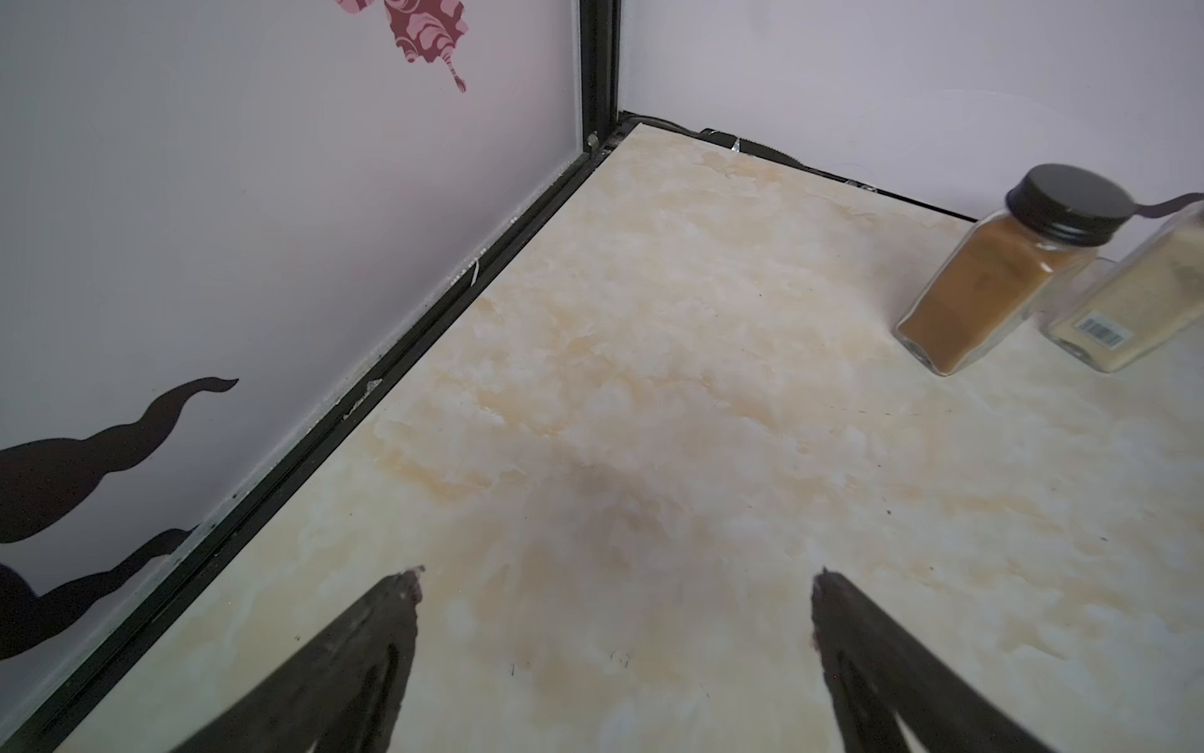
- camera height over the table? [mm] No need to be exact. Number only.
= 206
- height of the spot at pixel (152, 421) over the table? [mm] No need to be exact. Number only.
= 22
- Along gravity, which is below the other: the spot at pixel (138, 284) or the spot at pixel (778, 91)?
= spot at pixel (778, 91)
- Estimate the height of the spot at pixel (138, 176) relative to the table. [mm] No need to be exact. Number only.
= 106
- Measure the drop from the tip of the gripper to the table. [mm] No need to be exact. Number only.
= 99
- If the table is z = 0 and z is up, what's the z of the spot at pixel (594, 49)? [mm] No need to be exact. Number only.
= 52
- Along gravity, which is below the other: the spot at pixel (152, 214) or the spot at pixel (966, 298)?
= spot at pixel (966, 298)
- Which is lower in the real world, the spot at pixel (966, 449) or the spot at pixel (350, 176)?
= spot at pixel (966, 449)
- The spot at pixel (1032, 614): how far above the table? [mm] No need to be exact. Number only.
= 0
